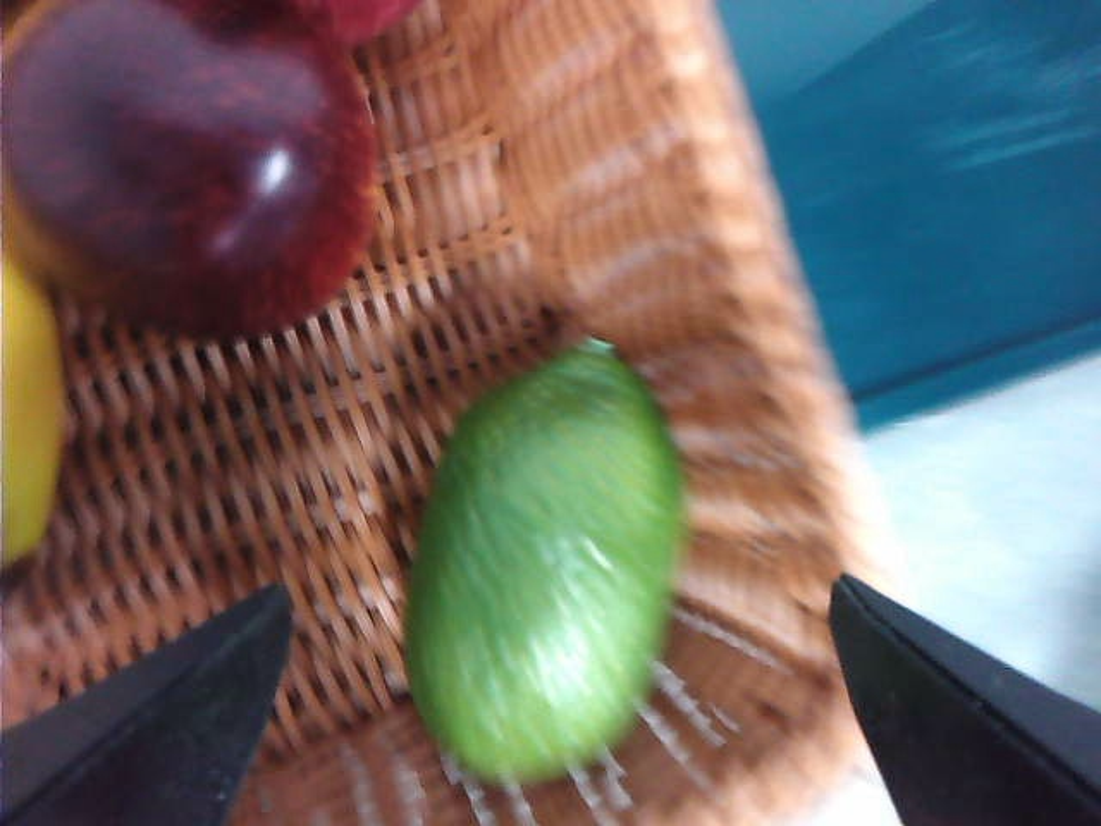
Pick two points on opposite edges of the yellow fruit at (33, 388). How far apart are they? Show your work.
True size ~ 5.0 cm
Edges: (33, 283), (33, 548)
Apparent size = 548 - 283 = 265 px
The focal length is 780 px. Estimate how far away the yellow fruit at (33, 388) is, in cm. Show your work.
Depth = focal length * true size / apparent size = 780 * 5.0 / 265 = 14.7 cm
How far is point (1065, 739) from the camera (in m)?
0.08
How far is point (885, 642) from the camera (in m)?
0.10
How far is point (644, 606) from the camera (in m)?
0.15
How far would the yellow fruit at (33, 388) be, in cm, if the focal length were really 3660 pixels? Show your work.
Depth = focal length * true size / apparent size = 3660 * 5.0 / 265 = 69.1 cm
